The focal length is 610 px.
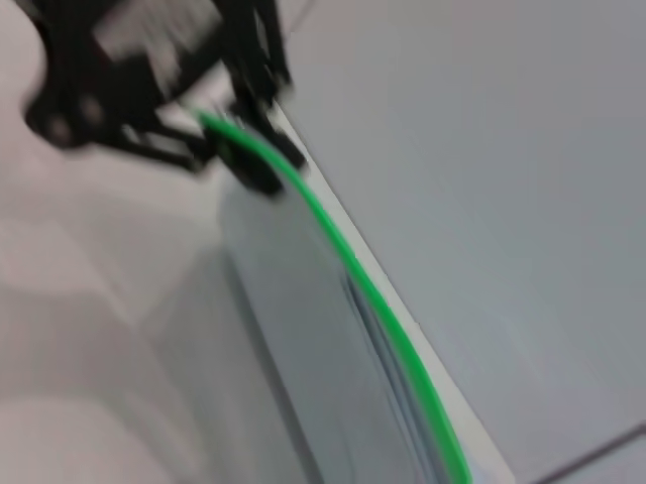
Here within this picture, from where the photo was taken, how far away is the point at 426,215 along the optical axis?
413 millimetres

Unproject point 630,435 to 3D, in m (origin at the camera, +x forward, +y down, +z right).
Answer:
(0.310, 0.096, 0.151)

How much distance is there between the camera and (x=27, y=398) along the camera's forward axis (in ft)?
0.716

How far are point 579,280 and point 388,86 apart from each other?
18.9 cm

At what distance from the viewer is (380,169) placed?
0.440 meters

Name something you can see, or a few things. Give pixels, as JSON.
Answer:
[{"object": "zipper", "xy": [366, 284]}]

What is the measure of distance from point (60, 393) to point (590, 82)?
30.7 cm

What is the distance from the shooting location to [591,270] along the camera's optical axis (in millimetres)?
336

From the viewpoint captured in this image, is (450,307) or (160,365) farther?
(450,307)

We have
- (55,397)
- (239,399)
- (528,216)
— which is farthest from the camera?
(528,216)

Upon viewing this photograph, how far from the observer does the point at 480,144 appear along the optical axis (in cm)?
38.7

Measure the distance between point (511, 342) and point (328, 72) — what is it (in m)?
0.243

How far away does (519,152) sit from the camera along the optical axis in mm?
371

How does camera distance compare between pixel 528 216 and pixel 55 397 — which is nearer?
pixel 55 397

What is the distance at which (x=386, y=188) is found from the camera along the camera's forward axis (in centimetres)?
43.7

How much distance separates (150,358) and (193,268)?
61 mm

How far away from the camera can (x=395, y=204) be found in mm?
431

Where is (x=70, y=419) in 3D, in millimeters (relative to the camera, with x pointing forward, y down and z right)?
(223, 64, -94)
